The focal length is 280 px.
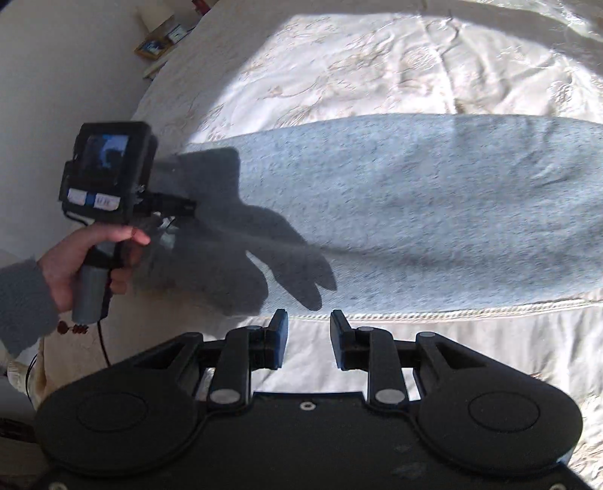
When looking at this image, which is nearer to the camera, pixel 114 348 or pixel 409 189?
pixel 409 189

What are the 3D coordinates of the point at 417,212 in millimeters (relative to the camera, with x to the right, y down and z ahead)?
(77, -26, 188)

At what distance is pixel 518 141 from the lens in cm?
16.9

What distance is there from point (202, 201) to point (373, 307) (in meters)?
0.212

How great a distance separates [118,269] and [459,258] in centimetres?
26.7

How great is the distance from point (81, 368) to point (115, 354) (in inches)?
4.57

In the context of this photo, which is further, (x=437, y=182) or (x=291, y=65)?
(x=291, y=65)

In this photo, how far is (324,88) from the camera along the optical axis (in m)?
0.297

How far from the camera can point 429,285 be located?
0.163m

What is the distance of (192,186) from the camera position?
11.95 inches

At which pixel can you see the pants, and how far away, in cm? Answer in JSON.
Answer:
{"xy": [414, 207], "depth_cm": 19.0}

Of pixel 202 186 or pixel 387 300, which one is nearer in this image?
pixel 387 300

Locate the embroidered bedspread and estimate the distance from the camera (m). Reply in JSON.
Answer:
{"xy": [376, 57], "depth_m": 0.301}

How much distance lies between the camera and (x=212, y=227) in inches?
10.48

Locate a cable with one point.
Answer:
[103,347]

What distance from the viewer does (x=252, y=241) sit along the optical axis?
23.7cm

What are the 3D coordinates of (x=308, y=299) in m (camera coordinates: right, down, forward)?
(-0.001, 0.035, 0.194)

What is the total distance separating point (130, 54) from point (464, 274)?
1912mm

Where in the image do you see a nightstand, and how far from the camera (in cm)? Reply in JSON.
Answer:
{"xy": [162, 38], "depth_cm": 116.4}

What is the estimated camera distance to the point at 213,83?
428 millimetres

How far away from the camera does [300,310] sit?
7.63 inches
